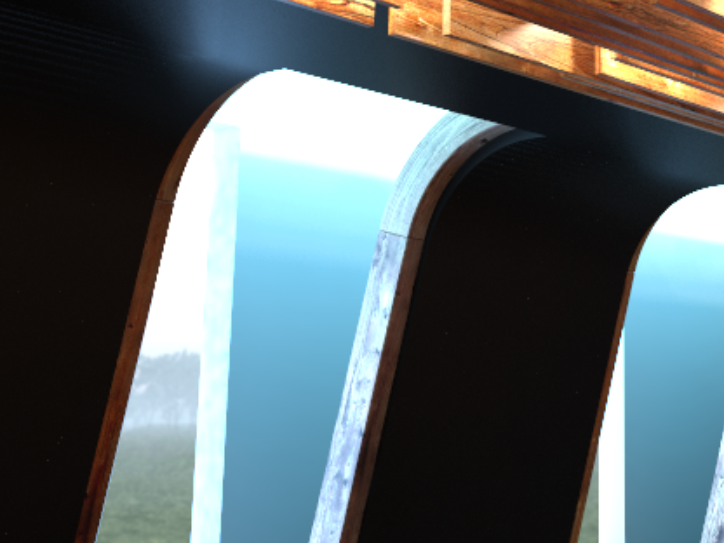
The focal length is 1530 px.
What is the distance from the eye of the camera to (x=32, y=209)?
17.4 ft

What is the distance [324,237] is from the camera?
7961 millimetres

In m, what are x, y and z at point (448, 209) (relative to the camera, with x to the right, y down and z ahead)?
(0.37, -0.27, 6.70)

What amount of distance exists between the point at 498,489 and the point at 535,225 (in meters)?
1.28

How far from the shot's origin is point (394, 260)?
6689 mm

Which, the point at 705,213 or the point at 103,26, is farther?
the point at 705,213

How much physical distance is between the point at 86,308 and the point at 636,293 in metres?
5.23

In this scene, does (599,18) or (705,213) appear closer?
(599,18)

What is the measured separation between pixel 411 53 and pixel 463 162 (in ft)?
5.54

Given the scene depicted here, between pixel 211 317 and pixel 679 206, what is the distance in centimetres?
414

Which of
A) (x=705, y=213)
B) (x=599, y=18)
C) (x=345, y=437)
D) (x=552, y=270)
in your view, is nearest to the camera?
(x=599, y=18)

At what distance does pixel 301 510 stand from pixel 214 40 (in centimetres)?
344

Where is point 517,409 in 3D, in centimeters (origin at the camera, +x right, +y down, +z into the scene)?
(75, 66, 739)

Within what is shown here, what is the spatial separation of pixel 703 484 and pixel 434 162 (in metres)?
4.78

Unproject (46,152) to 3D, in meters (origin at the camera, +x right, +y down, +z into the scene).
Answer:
(-1.04, -0.41, 5.27)

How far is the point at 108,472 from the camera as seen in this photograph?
581cm

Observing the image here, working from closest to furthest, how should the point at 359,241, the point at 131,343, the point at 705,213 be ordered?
the point at 131,343
the point at 359,241
the point at 705,213

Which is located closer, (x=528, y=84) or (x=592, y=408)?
(x=528, y=84)

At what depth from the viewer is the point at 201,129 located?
5658 millimetres

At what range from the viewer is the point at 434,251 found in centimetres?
674

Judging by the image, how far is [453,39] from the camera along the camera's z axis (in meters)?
4.44

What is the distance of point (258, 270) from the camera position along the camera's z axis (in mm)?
7625

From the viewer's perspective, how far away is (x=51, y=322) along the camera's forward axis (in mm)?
5464
